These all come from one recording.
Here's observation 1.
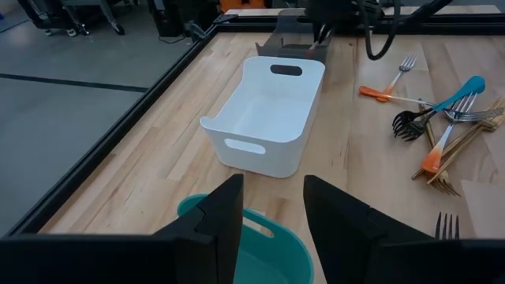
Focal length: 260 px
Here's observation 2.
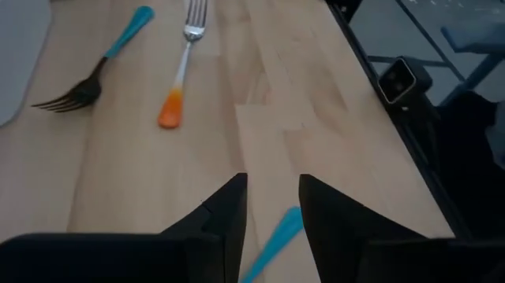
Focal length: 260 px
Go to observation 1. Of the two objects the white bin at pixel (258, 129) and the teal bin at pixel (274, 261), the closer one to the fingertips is the teal bin.
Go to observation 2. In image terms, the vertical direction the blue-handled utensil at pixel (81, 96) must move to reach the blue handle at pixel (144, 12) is up.
